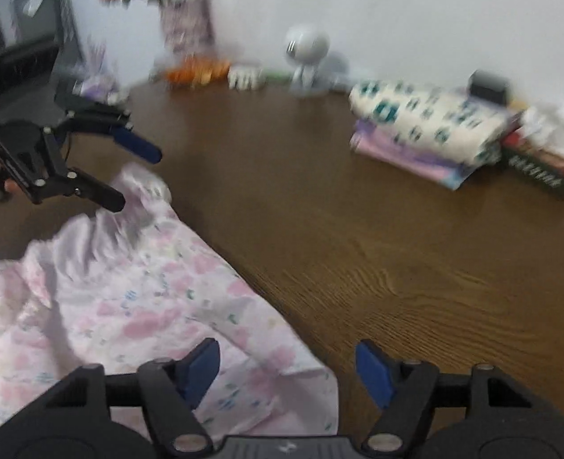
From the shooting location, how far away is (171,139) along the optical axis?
50.6cm

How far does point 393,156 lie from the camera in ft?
1.199

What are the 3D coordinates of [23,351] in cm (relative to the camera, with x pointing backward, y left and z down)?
(-18.2, 19.7, 8.5)

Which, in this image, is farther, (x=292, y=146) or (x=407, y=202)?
(x=292, y=146)

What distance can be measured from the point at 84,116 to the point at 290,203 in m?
0.238

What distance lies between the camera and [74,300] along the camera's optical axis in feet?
0.850

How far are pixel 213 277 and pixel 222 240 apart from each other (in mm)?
69

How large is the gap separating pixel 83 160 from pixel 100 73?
6.273ft

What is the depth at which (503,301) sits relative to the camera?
21.6 centimetres

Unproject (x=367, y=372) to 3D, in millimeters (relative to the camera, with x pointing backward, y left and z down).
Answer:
(-104, -29, 49)

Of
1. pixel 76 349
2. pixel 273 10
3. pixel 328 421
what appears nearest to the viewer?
pixel 328 421

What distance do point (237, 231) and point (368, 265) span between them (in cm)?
12.5

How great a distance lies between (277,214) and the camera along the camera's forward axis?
1.059 feet

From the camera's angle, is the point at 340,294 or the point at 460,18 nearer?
the point at 340,294

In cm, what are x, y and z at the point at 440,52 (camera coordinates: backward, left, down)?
(-42.7, -24.3, -28.7)

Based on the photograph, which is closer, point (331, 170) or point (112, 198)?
point (112, 198)

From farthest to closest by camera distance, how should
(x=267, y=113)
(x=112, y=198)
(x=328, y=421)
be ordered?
(x=267, y=113) > (x=112, y=198) > (x=328, y=421)

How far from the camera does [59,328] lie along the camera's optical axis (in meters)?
0.227

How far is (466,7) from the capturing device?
348mm

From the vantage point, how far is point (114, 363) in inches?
8.10

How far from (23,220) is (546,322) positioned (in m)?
0.659

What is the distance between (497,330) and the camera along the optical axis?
0.199m

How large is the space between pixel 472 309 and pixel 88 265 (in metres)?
0.347
